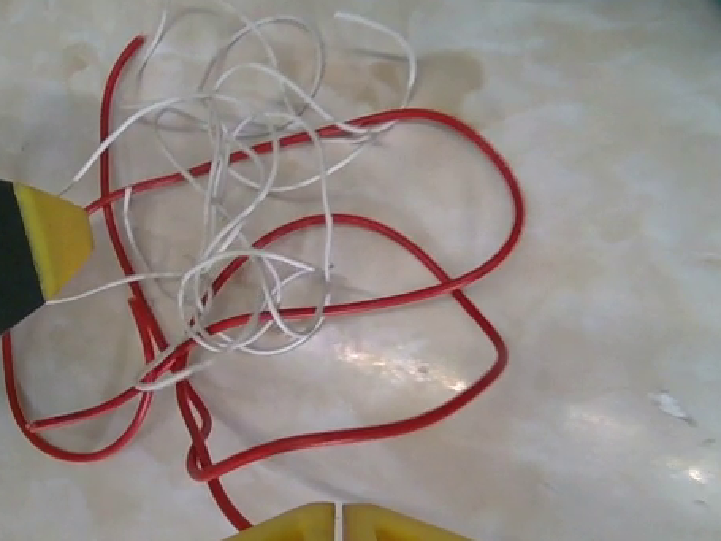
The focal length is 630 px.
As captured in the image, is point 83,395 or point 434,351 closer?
point 434,351

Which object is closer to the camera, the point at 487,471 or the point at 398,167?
the point at 487,471

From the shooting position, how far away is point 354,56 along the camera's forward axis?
0.229 m

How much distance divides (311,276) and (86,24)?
150 millimetres

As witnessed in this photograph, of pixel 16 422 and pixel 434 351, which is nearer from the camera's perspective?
pixel 434 351

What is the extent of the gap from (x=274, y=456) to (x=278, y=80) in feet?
0.447

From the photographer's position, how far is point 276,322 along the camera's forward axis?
216mm

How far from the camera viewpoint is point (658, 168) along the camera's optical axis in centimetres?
19.9

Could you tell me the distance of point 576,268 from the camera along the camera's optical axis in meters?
0.199

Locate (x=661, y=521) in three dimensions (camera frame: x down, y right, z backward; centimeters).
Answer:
(7.3, 8.7, -18.0)

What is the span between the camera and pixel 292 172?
8.92 inches

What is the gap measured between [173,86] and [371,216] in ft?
0.322

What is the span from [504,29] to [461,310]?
0.319 feet

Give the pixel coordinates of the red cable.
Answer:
[460,283]

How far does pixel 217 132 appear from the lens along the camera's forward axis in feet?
0.773

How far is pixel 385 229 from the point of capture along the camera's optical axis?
21.2 cm

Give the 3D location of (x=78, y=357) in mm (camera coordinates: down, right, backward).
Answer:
(33, -108, -232)

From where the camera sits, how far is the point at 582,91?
0.684ft
